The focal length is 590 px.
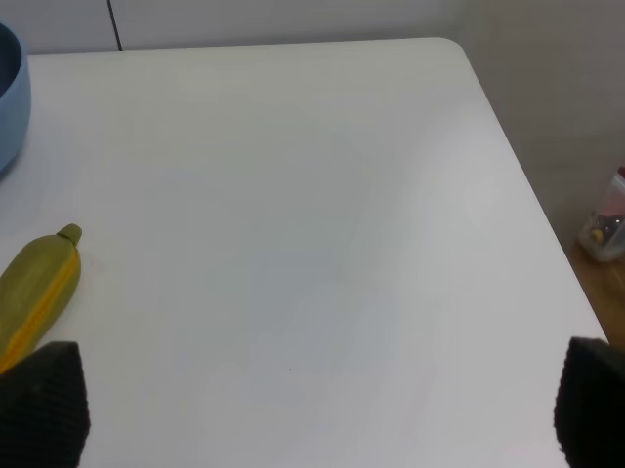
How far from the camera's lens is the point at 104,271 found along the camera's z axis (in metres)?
0.477

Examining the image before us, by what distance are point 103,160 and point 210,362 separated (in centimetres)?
24.1

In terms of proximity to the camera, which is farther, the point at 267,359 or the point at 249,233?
the point at 249,233

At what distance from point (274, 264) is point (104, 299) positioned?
0.439 ft

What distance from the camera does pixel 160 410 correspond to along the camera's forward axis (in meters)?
0.404

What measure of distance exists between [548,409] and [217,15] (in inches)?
20.47

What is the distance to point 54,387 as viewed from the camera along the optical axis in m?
0.104

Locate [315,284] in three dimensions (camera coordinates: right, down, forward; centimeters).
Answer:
(0.1, 4.0, 47.7)

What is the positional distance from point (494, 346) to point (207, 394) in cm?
21.3

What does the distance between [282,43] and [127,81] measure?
188 millimetres

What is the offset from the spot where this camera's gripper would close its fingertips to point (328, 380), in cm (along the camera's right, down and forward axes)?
(0.7, 7.4, 30.3)

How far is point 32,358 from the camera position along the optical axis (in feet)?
0.349

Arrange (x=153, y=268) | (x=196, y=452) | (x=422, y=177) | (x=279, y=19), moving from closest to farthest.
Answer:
(x=196, y=452) → (x=153, y=268) → (x=422, y=177) → (x=279, y=19)

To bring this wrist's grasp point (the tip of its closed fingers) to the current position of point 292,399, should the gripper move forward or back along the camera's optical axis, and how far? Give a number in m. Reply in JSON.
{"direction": "forward", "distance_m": 0.293}

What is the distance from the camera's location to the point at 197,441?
39.2 centimetres

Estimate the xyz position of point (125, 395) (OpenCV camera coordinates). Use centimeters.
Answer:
(-12.9, 11.0, 41.0)

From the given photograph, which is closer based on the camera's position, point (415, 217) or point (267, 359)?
point (267, 359)

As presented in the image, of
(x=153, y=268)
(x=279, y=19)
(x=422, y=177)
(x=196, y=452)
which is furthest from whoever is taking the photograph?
(x=279, y=19)

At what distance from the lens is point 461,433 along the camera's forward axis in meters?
0.403

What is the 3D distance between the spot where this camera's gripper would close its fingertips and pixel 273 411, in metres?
0.302

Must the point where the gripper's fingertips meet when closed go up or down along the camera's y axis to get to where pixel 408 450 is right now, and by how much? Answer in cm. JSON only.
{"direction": "down", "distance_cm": 11.2}

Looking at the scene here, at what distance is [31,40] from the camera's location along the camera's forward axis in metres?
0.653

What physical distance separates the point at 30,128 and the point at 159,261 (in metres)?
0.220

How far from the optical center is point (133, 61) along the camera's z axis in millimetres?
663

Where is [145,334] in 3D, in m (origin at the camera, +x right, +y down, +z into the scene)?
(-0.125, 0.074, 0.442)

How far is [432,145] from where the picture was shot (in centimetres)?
59.3
